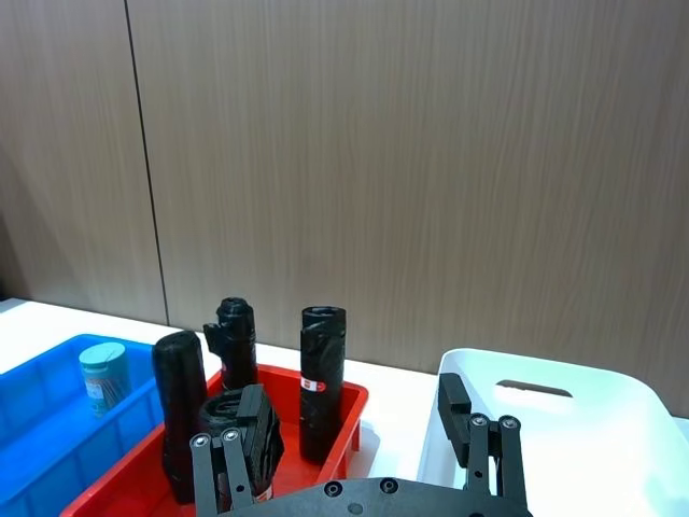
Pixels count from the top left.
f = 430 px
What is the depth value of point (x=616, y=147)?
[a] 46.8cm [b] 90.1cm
a
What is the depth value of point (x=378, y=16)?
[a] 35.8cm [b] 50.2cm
b
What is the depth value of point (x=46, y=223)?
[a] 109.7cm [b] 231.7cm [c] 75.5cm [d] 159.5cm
c
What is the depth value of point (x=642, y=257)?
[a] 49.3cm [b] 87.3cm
a
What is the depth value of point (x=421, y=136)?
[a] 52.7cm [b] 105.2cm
a
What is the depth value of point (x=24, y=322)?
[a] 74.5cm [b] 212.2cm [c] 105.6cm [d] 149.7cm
a
